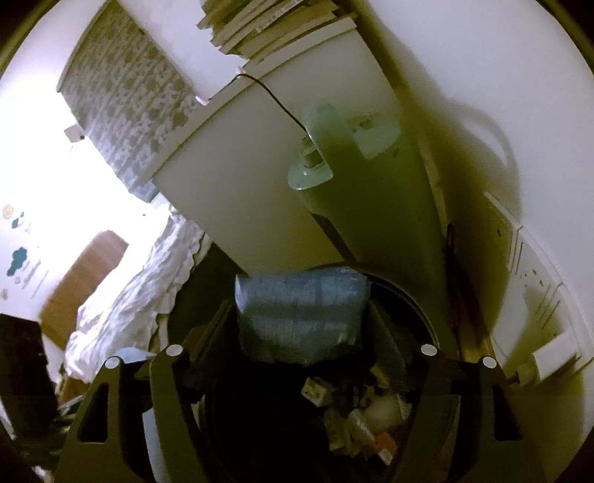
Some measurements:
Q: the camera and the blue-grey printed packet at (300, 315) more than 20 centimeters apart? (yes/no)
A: no
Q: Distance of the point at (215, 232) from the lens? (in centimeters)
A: 57.1 centimeters
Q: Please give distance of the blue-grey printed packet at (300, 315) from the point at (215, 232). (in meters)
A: 0.528 meters
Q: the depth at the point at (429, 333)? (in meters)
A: 0.151 meters
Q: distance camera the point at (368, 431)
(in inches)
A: 10.4 inches
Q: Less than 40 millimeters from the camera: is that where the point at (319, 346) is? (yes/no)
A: no
